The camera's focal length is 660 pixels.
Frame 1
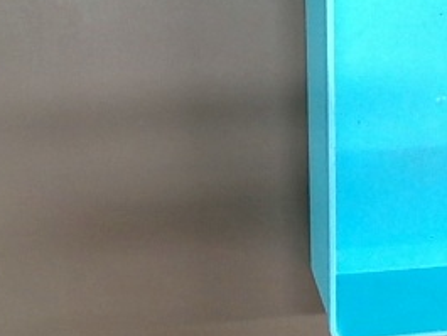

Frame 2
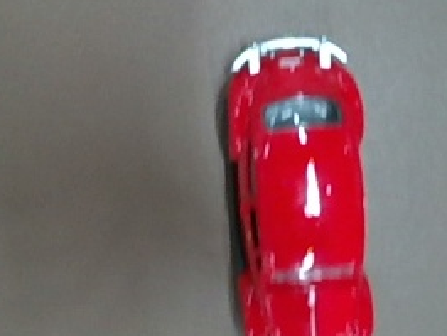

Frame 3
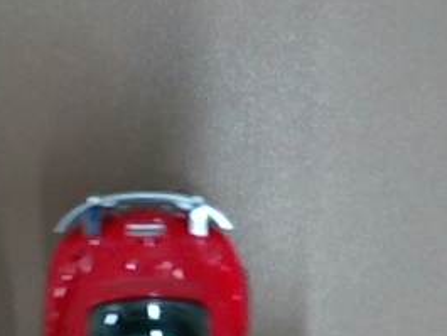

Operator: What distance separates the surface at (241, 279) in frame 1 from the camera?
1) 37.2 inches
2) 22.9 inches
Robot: 2
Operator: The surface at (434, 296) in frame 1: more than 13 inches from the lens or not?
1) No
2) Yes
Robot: 2
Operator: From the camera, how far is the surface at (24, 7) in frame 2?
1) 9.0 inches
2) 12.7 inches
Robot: 1
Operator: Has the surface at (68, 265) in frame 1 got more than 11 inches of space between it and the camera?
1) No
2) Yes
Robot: 2
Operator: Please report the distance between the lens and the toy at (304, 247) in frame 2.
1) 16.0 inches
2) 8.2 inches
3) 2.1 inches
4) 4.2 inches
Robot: 2
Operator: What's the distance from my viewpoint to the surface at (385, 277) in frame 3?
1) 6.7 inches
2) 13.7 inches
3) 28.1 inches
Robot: 1
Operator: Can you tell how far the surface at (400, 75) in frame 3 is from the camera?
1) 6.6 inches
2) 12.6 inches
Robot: 1
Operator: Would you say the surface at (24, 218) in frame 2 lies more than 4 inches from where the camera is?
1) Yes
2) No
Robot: 1
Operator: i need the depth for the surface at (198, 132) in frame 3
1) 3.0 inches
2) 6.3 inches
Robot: 2
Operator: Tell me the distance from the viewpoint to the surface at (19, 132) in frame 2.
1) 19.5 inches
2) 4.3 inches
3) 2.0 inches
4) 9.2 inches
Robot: 4
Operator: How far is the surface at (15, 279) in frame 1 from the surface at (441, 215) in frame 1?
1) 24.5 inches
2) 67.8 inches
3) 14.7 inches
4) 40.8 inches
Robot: 3
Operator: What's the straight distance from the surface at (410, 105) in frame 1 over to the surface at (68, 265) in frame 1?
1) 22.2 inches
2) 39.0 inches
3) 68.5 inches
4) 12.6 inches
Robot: 4
